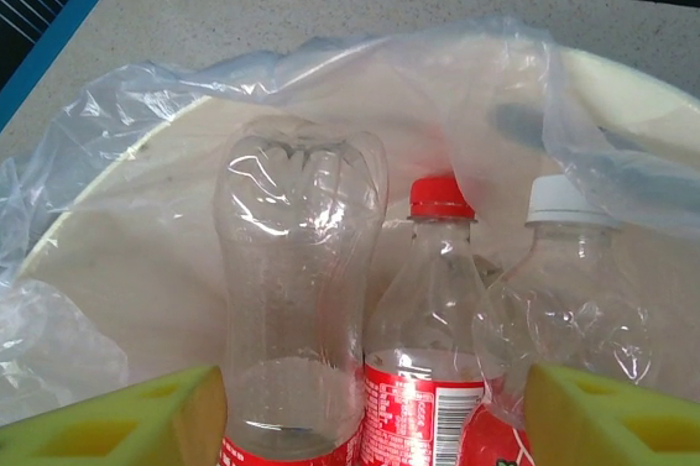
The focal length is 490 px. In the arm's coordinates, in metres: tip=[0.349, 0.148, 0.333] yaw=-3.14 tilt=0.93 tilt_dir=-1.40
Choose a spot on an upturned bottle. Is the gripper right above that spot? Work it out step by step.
Upturned bottle: at (296, 278)
Going straight down, the gripper lands at: (436, 417)
Error right in the image ≈ -0.044 m
Error up in the image ≈ 0.046 m
Image right, in the arm's axes = (cos(yaw), sin(yaw)) = (cos(-3.14), sin(-3.14)) = (-1.000, -0.002)
Image up, in the arm's axes = (-sin(yaw), cos(yaw)) = (0.002, -1.000)
Move = error right · image right + error up · image up = -0.044 · (-1.000, -0.002) + 0.046 · (0.002, -1.000) = (0.044, -0.046) m
New position = tip + move = (0.349, 0.148) + (0.044, -0.046) = (0.393, 0.102) m
Length of the move = √(0.044² + (-0.046)²) = 0.064 m
Lined up (within 0.02 m)? 0.064 ≥ 0.02, so no
